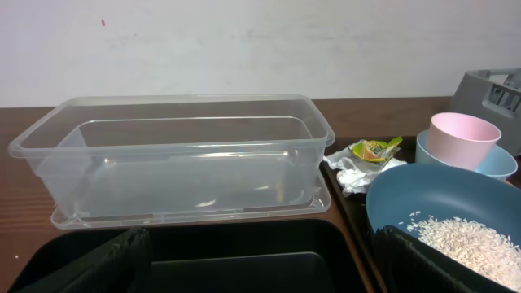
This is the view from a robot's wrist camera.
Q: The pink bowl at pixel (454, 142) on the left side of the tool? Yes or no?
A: no
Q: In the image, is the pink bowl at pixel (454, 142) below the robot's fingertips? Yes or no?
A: no
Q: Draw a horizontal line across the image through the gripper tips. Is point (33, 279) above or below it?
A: below
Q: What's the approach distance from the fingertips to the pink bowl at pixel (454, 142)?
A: 8.5 in
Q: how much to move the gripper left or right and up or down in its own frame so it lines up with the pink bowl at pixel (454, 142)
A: right: 9.1 in / down: 2.4 in
